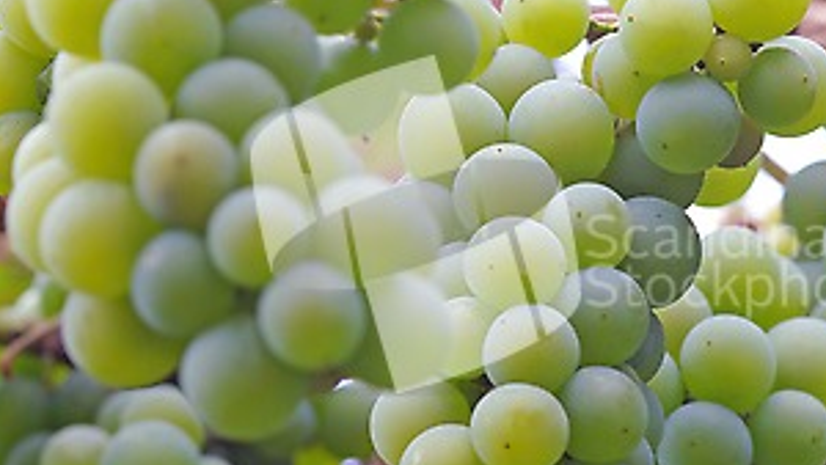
The green grape at (238, 383) lies at roughly 30.6 cm from the camera.
